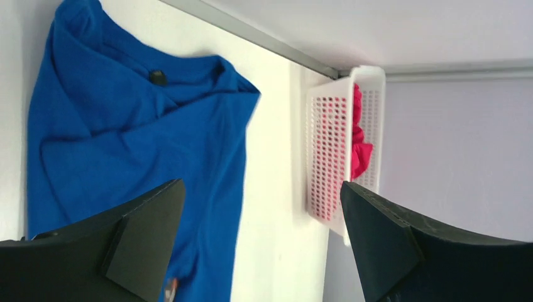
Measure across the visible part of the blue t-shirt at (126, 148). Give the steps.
Real size ≈ 22.9 cm
Opposite edges: (28, 134), (244, 166)
Size in pixels = √((244 − 28)² + (166 − 134)²) = 218 px
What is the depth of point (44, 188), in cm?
20.3
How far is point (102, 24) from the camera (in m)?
0.217
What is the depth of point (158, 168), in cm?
27.3
